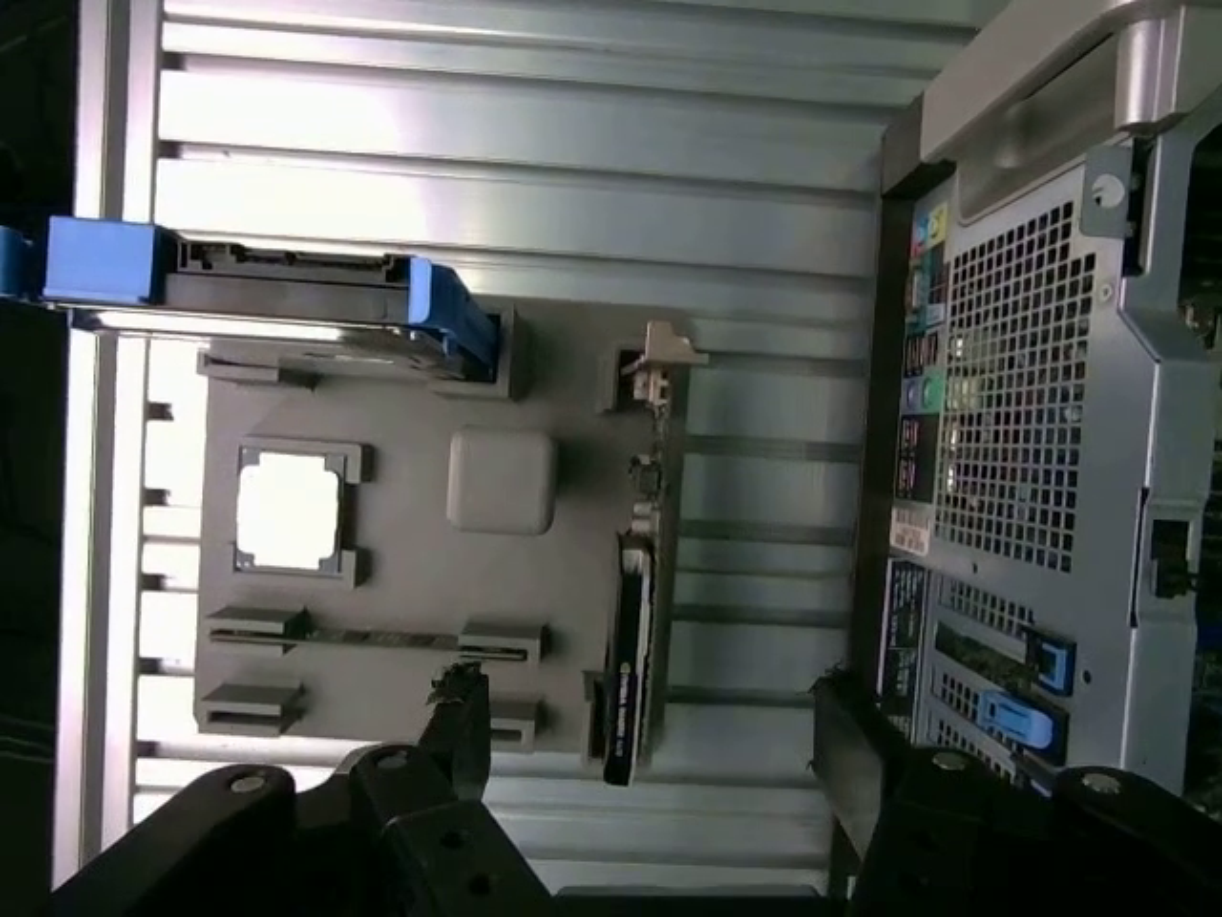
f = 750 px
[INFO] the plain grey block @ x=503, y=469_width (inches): 1.1
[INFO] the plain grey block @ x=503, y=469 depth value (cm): 20.5
